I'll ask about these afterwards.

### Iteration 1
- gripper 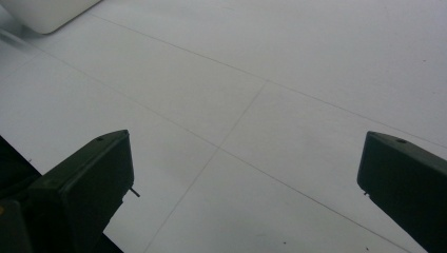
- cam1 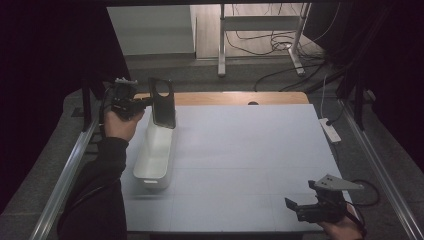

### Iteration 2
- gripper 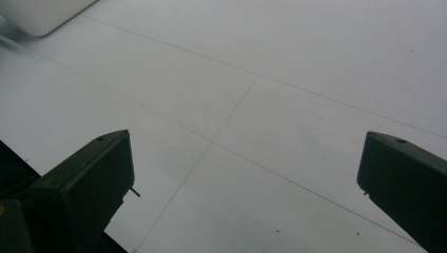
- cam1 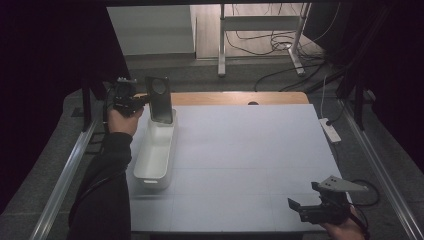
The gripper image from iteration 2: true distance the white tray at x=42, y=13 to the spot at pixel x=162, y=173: 12.3 inches
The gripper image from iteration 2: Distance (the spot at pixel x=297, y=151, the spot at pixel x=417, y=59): 6.6 inches
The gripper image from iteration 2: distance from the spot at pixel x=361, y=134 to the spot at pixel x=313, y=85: 2.6 inches
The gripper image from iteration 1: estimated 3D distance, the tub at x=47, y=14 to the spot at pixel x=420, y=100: 18.4 inches
